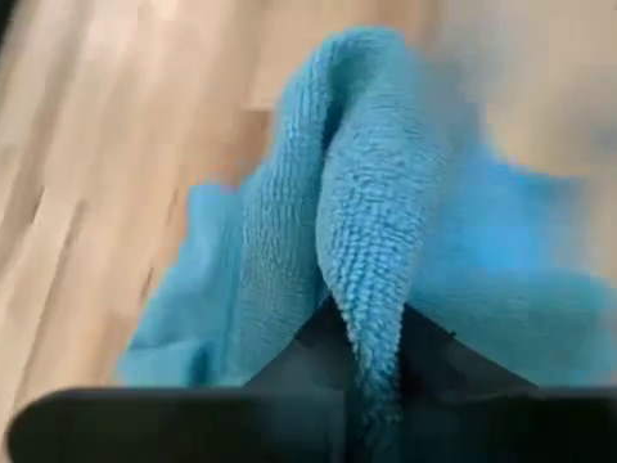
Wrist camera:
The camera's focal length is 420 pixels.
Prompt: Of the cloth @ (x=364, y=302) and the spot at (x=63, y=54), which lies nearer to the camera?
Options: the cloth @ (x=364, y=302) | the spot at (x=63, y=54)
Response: the cloth @ (x=364, y=302)

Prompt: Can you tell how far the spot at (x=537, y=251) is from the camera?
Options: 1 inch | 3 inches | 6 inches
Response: 6 inches

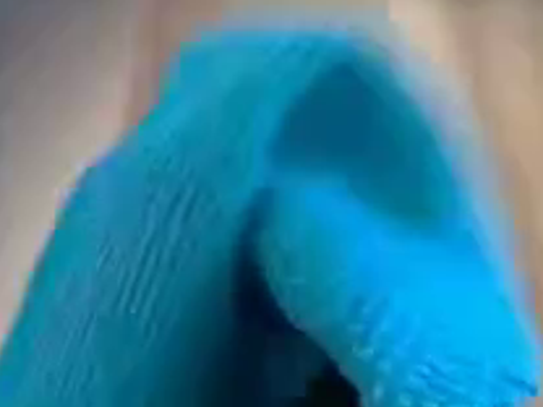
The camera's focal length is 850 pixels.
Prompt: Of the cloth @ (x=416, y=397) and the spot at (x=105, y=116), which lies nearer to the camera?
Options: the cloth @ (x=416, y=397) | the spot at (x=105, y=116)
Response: the cloth @ (x=416, y=397)

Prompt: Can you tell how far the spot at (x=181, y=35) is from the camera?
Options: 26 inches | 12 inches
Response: 12 inches

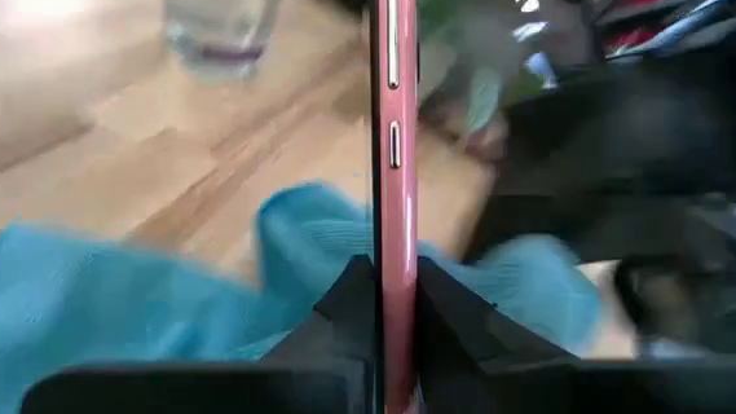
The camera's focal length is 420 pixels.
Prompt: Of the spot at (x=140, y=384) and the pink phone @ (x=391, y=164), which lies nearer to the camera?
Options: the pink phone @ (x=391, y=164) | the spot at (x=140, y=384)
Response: the spot at (x=140, y=384)

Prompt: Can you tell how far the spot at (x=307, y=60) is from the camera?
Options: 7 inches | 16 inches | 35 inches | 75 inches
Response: 16 inches

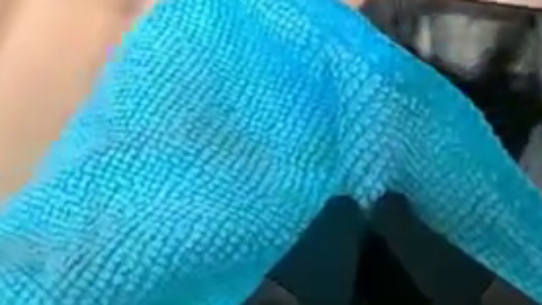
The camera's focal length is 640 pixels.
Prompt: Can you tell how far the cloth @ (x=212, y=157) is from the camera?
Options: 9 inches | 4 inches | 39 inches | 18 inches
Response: 4 inches

